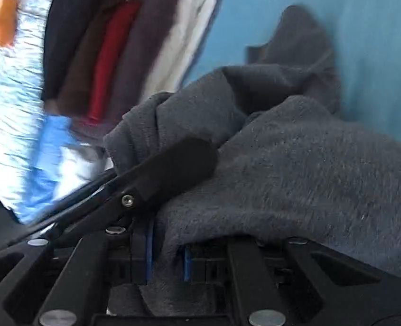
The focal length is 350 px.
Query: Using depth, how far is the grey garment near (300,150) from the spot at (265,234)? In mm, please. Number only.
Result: 34
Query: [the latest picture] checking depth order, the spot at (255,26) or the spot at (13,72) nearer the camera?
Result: spot at (255,26)
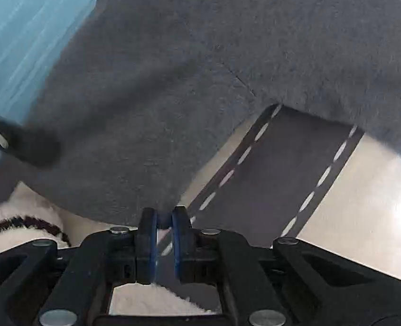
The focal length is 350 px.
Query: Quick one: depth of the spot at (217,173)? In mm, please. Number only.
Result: 203
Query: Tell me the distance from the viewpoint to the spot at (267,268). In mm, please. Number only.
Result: 90
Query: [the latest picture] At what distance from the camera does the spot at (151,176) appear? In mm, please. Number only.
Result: 204
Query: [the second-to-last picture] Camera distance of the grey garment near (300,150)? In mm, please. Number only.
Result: 119
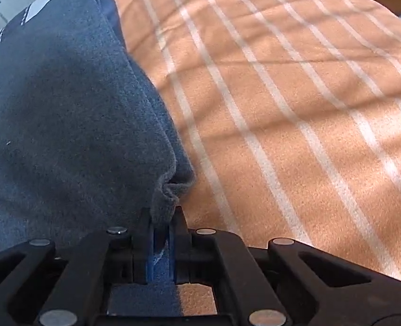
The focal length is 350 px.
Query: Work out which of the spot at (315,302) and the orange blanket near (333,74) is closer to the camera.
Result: spot at (315,302)
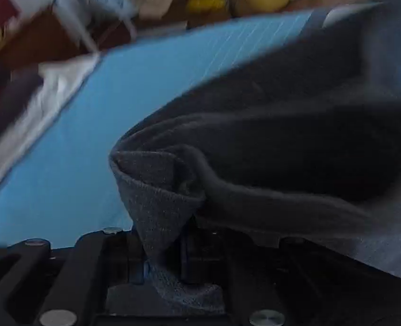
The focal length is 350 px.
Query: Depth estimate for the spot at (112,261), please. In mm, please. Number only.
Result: 87
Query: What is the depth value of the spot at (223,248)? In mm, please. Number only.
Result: 90
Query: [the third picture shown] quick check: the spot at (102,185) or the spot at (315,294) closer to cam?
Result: spot at (315,294)
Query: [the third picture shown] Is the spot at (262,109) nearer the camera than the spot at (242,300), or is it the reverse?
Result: spot at (242,300)
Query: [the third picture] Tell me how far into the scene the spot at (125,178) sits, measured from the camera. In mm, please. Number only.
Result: 156
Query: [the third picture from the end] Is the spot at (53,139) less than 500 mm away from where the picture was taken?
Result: yes
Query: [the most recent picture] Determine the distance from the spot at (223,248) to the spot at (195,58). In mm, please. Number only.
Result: 529
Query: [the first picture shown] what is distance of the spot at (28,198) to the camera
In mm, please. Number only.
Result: 806
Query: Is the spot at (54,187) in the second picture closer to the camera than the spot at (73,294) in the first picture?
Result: no
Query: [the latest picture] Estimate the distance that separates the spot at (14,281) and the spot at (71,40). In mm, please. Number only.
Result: 1633
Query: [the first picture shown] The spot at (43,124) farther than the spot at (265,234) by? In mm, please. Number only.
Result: 697
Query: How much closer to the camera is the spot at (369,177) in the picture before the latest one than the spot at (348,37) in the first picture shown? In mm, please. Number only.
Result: 137
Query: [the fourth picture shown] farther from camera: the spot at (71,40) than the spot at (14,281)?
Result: yes
